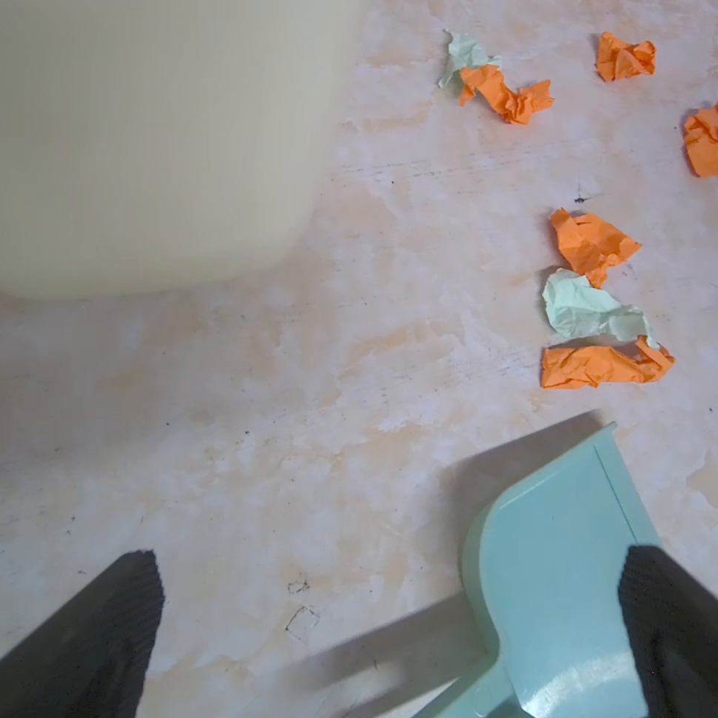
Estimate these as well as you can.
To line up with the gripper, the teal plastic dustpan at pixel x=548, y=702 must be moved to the left in this image.
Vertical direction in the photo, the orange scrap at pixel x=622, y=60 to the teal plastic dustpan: down.
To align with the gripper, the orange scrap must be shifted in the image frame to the left.
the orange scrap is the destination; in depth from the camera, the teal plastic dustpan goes farther
